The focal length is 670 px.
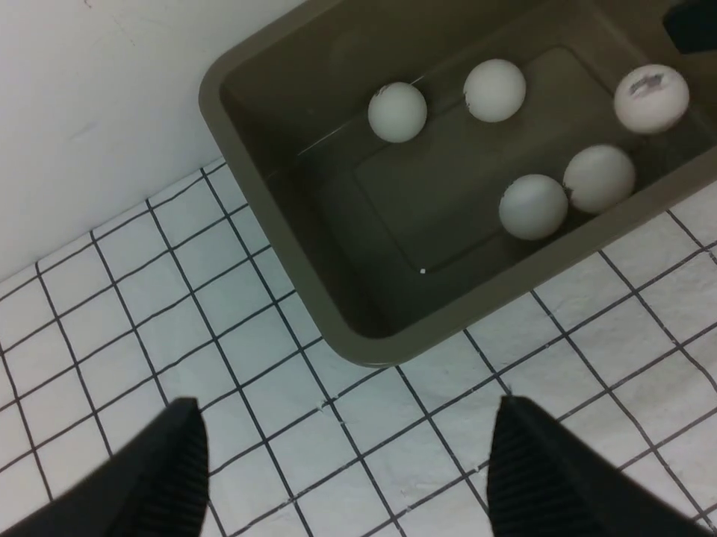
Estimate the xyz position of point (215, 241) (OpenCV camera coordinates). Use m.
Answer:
(-0.102, -0.020, 0.479)

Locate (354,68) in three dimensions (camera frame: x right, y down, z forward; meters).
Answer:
(-0.003, -0.135, 0.456)

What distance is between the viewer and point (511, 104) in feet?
1.481

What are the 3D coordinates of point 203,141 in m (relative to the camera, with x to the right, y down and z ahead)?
(-0.112, -0.092, 0.483)

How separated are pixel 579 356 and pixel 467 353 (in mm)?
65

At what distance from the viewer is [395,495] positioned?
393mm

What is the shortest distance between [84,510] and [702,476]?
37.4cm

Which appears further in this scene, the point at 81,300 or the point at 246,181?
the point at 81,300

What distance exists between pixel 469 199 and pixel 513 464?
362 millimetres

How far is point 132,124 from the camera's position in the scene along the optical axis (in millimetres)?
437

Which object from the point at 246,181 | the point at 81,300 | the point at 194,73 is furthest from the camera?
the point at 81,300

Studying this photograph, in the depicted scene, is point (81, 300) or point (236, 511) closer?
point (236, 511)

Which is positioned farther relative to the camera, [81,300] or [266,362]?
[81,300]

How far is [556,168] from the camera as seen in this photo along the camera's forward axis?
45.1cm

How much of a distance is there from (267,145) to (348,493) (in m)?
0.233

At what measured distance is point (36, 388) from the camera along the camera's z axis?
1.520 feet

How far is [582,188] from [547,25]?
14.6 cm

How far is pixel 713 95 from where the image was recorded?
1.389 ft

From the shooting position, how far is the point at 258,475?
412 millimetres

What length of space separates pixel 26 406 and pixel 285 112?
10.64 inches

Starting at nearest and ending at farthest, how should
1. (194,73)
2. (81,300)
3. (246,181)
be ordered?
(246,181) < (194,73) < (81,300)

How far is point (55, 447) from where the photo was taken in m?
0.444

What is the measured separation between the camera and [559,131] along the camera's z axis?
1.514ft
